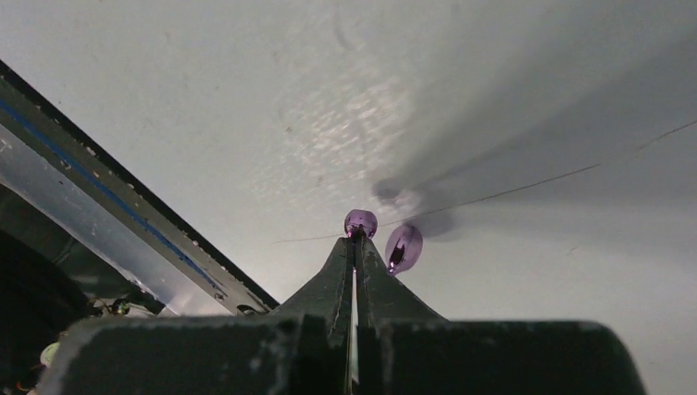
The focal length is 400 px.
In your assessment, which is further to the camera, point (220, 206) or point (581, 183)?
point (220, 206)

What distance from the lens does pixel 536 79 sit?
3.42 inches

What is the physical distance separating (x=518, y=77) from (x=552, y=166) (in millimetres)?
27

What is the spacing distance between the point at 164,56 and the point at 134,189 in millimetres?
187

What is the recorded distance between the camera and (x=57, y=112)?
277 millimetres

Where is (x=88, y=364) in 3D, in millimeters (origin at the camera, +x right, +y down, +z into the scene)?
(-21, 14, 33)

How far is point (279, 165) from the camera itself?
172 mm

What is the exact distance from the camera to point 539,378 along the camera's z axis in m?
0.031

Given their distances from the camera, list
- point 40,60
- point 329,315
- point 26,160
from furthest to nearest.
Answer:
point 26,160, point 40,60, point 329,315

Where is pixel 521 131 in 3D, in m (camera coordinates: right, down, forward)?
(0.043, -0.016, 0.098)

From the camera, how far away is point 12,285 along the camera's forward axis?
763mm

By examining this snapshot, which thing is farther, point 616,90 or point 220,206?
point 220,206

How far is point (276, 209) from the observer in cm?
20.8

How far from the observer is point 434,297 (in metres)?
0.187

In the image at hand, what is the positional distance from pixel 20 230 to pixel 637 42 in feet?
3.259

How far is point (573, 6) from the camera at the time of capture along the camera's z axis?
7.3 centimetres

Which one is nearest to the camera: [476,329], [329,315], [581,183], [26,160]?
[476,329]

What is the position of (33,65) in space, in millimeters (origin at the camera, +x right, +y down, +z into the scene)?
(-185, -78, 236)

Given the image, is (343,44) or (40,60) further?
(40,60)

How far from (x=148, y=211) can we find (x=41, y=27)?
17.0 cm

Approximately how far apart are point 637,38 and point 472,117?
0.128 ft

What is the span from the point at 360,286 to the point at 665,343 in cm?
10.8

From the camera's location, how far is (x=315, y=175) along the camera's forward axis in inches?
6.44
